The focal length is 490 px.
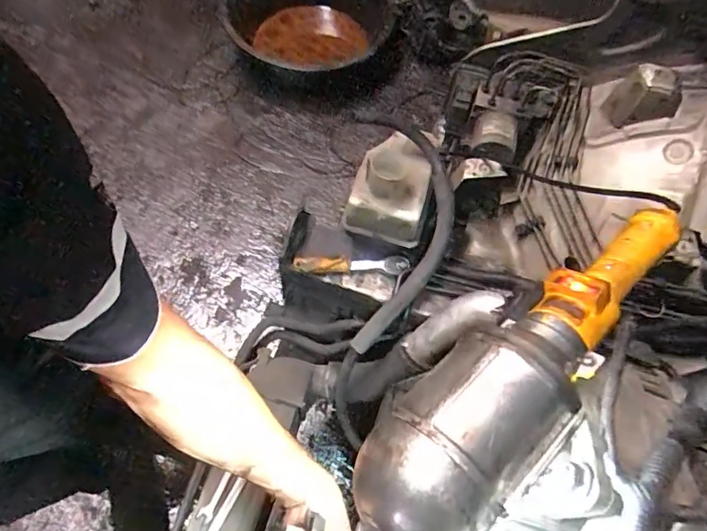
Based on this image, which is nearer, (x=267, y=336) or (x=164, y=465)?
(x=267, y=336)

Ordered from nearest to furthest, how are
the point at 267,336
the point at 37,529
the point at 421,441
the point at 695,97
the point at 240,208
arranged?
the point at 421,441, the point at 695,97, the point at 267,336, the point at 37,529, the point at 240,208

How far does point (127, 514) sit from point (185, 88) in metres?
1.266

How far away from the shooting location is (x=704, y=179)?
2.118 feet

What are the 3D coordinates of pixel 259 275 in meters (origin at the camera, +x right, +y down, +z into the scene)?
(-0.266, 0.027, 1.378)

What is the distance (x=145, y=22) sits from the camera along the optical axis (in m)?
1.693

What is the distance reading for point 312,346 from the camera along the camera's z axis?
0.863 meters

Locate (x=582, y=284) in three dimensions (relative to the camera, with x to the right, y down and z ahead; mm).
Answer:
(144, 12, 307)

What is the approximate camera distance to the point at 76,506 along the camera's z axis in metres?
1.131

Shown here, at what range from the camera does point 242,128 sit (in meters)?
1.576

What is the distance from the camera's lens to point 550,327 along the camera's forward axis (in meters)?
0.293

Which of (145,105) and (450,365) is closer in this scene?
(450,365)

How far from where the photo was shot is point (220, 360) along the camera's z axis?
0.449m

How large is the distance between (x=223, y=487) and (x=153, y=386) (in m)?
0.371

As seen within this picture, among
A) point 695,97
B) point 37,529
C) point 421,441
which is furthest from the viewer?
point 37,529

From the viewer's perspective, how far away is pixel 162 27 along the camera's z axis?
1676 mm

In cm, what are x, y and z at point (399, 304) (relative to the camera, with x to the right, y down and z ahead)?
(6.8, 5.8, 73.0)

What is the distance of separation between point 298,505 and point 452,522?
1.158ft

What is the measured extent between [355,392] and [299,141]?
99.7 cm

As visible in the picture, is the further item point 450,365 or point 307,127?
point 307,127

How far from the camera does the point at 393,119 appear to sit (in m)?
1.443

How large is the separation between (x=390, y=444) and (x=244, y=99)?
5.043 ft

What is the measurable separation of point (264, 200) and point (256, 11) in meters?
0.650
